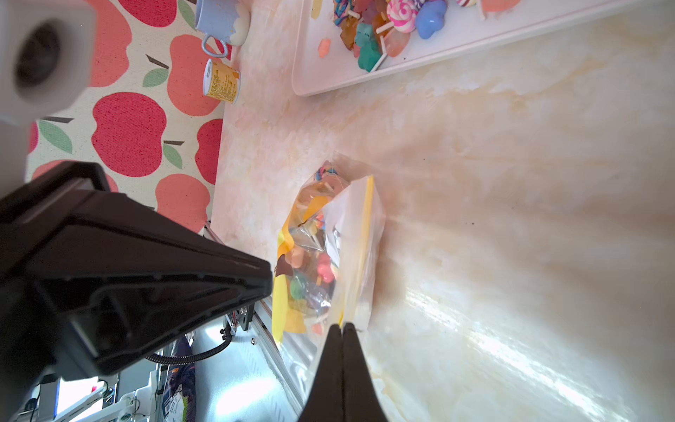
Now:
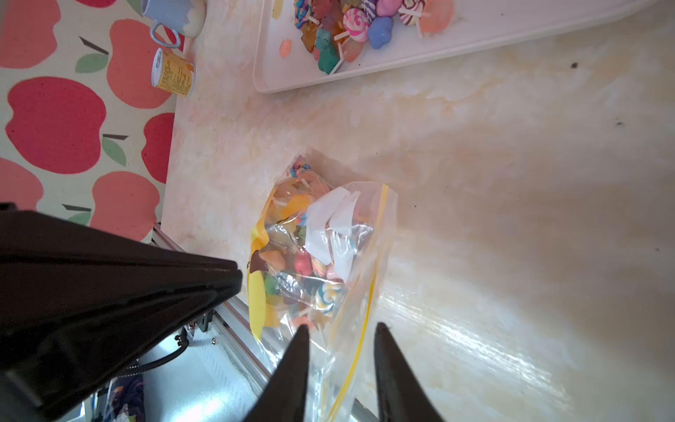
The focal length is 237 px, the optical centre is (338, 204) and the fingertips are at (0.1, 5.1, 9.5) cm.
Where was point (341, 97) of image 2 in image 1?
[382, 96]
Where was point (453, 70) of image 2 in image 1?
[528, 55]
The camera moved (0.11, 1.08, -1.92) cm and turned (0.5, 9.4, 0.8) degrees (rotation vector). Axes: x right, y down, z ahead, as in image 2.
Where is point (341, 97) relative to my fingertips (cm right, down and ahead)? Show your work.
In image 1: (382, 96)
Lens distortion: small
Corrected for the turn = (382, 96) rotated by (-0.5, -9.4, -0.8) degrees = (341, 100)
Disparity in y = 100 − 97 = 3 px, too small to triangulate
Depth ≈ 24.6 cm
Right of the camera ≈ 0.2 cm
Down from the camera ≈ -10.3 cm
From the fingertips = (right, down, depth) − fingertips = (0.2, -10.3, 24.6) − (0.1, 5.1, 9.5) = (0.1, -15.4, 15.1) cm
Between the fingers? no
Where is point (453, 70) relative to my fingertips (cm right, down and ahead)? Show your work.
In image 1: (528, 55)
Lens distortion: small
Corrected for the turn = (528, 55) rotated by (-0.5, -9.4, -0.8) degrees = (469, 71)
Disparity in x = 469 − 453 = 16 px
Pixels from centre = 469 − 338 = 131 px
Depth = (focal length × move right − pixels from centre × move ahead) ÷ disparity = (237 × 0.11 − 131 × (-1.92)) ÷ 16 = (26.07 − (-251.52)) ÷ 16 = 277.59 ÷ 16 = 17.3 cm
Right of the camera ≈ 8.5 cm
Down from the camera ≈ -9.1 cm
From the fingertips = (right, down, depth) − fingertips = (8.5, -9.1, 17.3) − (0.1, 5.1, 9.5) = (8.4, -14.2, 7.8) cm
Between the fingers? no
